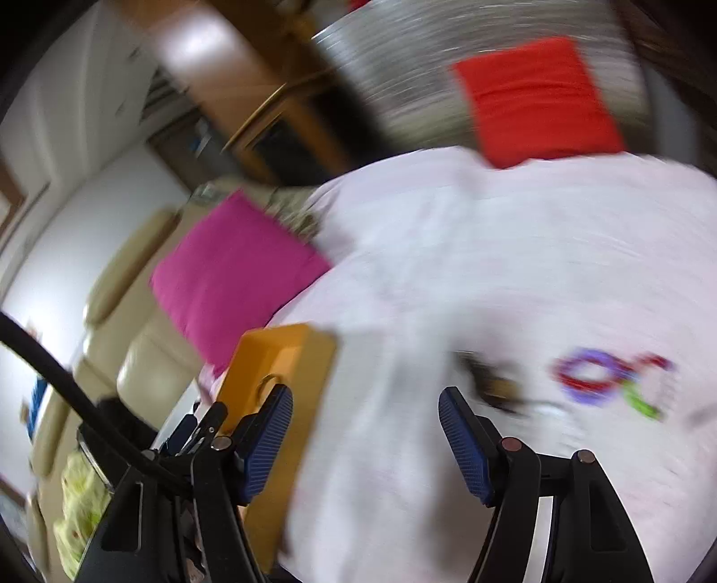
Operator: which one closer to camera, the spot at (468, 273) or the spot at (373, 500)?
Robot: spot at (373, 500)
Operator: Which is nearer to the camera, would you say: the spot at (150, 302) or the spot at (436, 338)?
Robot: spot at (436, 338)
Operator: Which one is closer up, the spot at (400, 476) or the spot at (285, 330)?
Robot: spot at (400, 476)
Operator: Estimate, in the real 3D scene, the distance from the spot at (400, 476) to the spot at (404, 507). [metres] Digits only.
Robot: 0.034
